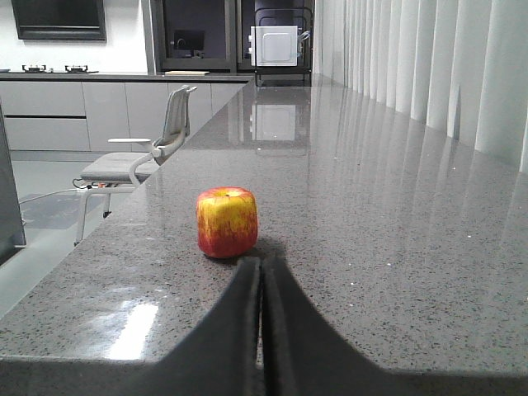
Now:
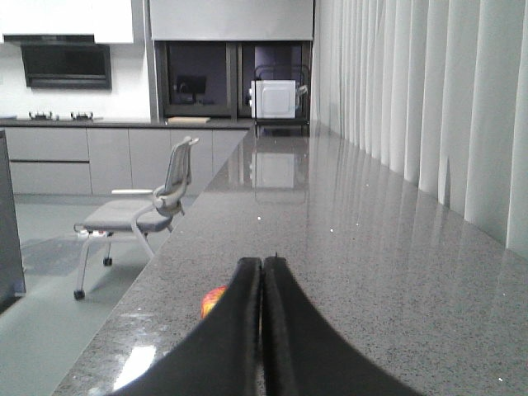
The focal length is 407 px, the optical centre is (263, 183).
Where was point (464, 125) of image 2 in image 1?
[480, 50]
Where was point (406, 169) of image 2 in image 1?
[413, 108]
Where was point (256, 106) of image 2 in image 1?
[256, 53]
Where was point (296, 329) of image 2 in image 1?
on the gripper
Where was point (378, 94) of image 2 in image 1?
[385, 32]
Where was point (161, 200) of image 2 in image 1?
[159, 150]
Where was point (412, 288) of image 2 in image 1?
[421, 206]
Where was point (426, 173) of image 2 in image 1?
[435, 109]
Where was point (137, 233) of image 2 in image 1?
[136, 183]
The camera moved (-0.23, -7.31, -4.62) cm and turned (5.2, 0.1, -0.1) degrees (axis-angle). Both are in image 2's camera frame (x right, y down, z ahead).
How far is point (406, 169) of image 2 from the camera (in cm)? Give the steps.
In image 1: (413, 108)
Lens distortion: small
Without the rotation = (413, 108) rotated by (-5.2, -0.1, 0.1) degrees = (410, 146)
Shift in y = 146 - 169 = -23 px
Pixels from centre = 146 - 183 = -37 px
Depth = (focal length * move down - pixels from centre * move ahead) / shift = (407 * (-7.31) - (-37) * (-4.62)) / (-23) = (-2975.17 - 170.94) / (-23) = -3146.11 / (-23) = 136.8 cm
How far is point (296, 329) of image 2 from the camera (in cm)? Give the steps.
In image 1: it moves with the camera, so can't triangulate
Depth ≈ 8.3 cm
